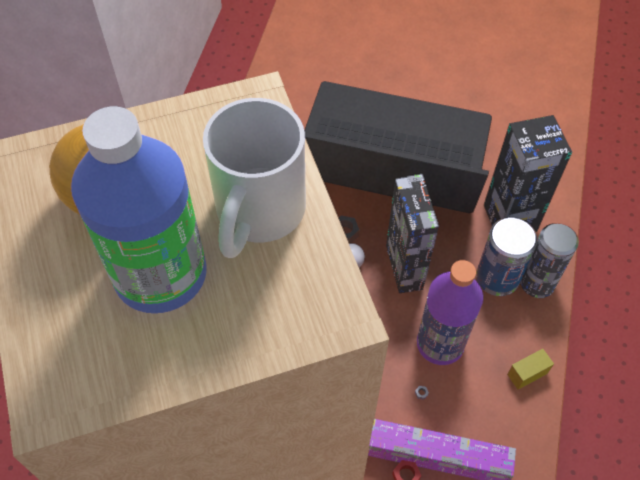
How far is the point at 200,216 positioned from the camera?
60.3 cm

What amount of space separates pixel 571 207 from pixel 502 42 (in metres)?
0.371

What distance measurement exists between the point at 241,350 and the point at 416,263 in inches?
24.27

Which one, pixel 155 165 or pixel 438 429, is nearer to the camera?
pixel 155 165

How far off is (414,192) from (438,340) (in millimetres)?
202

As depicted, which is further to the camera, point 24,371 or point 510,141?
point 510,141

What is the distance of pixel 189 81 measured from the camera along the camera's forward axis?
8.419 ft

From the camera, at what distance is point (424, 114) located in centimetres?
137.0

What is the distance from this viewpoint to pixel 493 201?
123.7cm

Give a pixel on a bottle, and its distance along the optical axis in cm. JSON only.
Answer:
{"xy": [449, 314], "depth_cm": 101.6}

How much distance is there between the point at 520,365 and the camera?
1.106 meters

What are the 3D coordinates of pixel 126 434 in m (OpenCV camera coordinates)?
(-0.130, 0.131, 0.538)

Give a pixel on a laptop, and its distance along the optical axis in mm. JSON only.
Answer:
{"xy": [400, 134], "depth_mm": 1346}

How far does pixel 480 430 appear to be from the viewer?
109.4 centimetres

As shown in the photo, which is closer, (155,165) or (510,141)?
(155,165)

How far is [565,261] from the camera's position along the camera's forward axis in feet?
3.626

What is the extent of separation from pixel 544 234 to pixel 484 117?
33.5 cm

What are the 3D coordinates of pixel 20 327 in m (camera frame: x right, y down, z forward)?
(-0.207, 0.061, 0.554)

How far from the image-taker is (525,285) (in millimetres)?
1191
